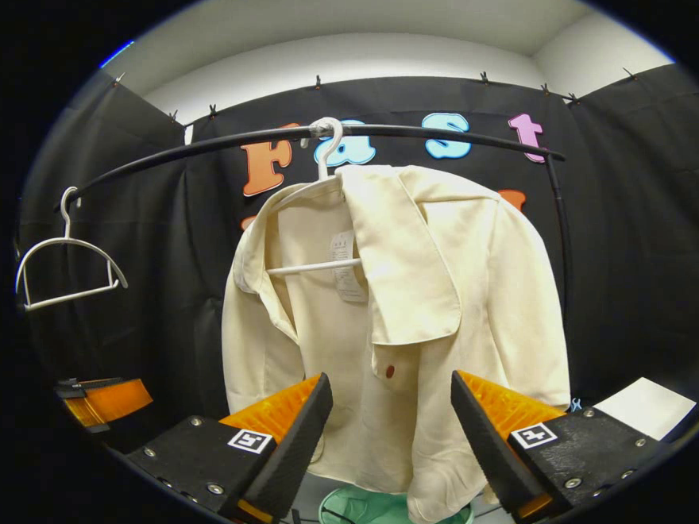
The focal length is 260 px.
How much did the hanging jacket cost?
Can't tell from the photo.

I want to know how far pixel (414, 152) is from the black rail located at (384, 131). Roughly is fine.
64 centimetres

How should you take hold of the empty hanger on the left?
Grip its frame gently and lift the hook clear.

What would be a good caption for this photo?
A robot gripper faces a cream jacket hanging from a dark rail in front of black curtains.

